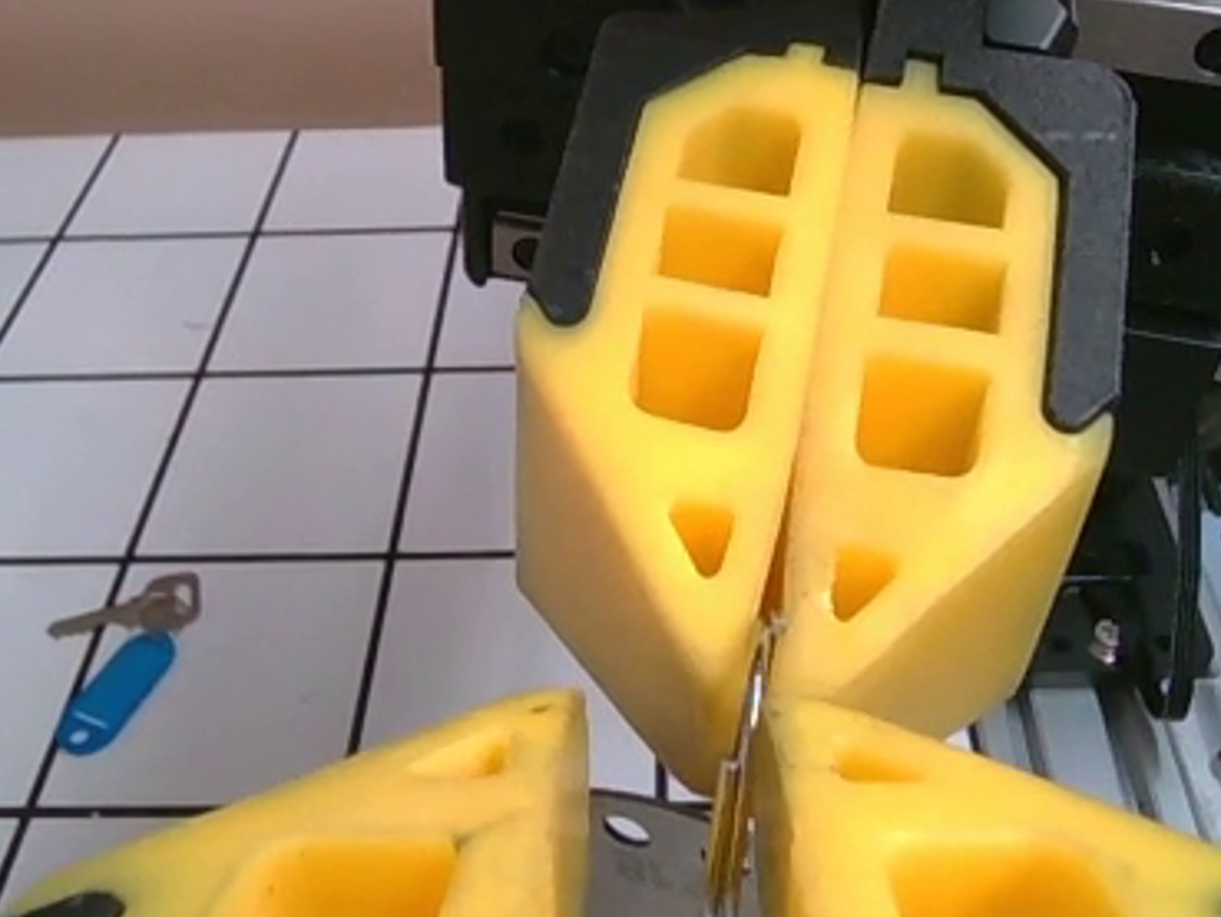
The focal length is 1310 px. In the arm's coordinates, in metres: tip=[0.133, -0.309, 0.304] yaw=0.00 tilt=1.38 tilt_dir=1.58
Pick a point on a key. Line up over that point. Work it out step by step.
Key: at (117, 686)
Going straight down, the gripper lands: below the image
Offset right in the image ≈ -0.198 m
Offset up in the image ≈ 0.213 m
Image right, in the arm's axes = (cos(yaw), sin(yaw)) = (cos(0.00), sin(0.00)) = (1.000, 0.000)
Image up, in the arm's axes = (-sin(yaw), cos(yaw)) = (0.000, 1.000)
Move = offset right × image right + offset up × image up = -0.198 × (1.000, 0.000) + 0.213 × (0.000, 1.000) = (-0.198, 0.213) m
Target = tip + move = (0.133, -0.309) + (-0.198, 0.213) = (-0.065, -0.096) m
Distance to move = √((-0.198)² + 0.213²) = 0.291 m
Lined up before moving (within 0.02 m)? 0.291 ≥ 0.02, so no
